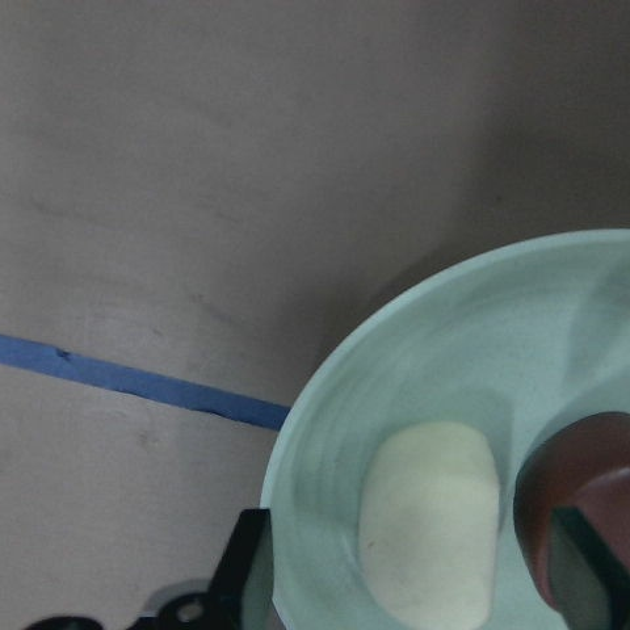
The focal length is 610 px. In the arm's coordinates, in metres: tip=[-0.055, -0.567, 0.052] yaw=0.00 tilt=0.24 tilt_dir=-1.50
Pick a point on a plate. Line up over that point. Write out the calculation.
Plate: pixel (542, 334)
Going straight down, the gripper lands at: (402, 496)
Error right in the image ≈ 0.047 m
Error up in the image ≈ 0.038 m
Image right, in the arm's axes = (cos(yaw), sin(yaw)) = (cos(0.00), sin(0.00)) = (1.000, 0.000)
Image up, in the arm's axes = (-sin(yaw), cos(yaw)) = (0.000, 1.000)
Move = error right × image right + error up × image up = 0.047 × (1.000, 0.000) + 0.038 × (0.000, 1.000) = (0.047, 0.038) m
Goal = tip + move = (-0.055, -0.567) + (0.047, 0.038) = (-0.008, -0.529) m
Distance to move = √(0.047² + 0.038²) = 0.060 m
Lined up already (within 0.02 m)? 0.060 ≥ 0.02, so no
